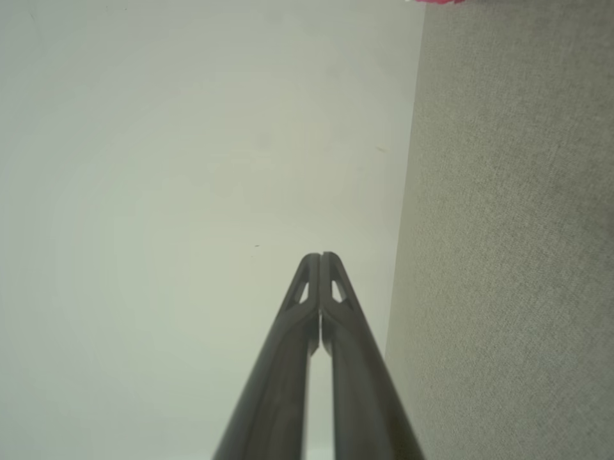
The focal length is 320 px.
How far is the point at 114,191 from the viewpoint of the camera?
0.43 m

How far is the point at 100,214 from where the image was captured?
43.7cm

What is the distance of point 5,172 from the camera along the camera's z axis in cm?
41.5

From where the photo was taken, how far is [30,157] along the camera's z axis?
1.336 ft

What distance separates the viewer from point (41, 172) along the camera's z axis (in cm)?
41.8

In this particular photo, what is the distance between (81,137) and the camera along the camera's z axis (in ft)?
1.32

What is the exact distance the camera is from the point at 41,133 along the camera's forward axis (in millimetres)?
396

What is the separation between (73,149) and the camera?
0.41m

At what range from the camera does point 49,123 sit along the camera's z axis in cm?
39.2
